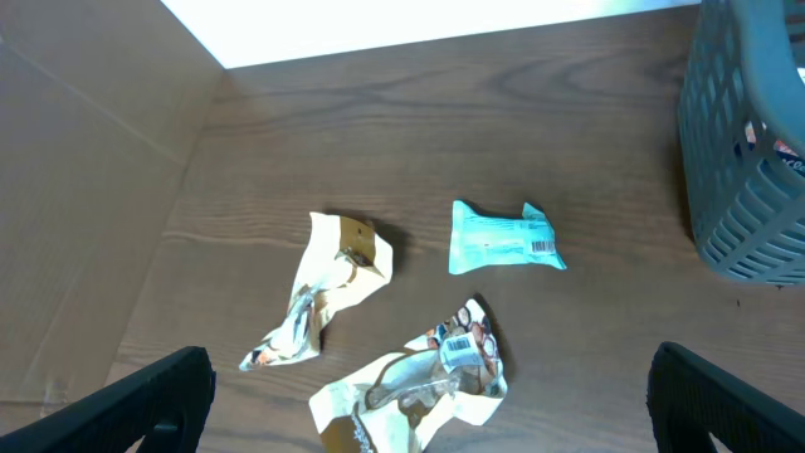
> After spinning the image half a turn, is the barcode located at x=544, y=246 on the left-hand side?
yes
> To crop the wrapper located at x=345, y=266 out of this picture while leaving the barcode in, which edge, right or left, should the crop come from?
left
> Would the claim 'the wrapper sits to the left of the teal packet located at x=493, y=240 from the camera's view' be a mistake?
no
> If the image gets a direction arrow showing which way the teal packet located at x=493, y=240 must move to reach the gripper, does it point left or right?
left
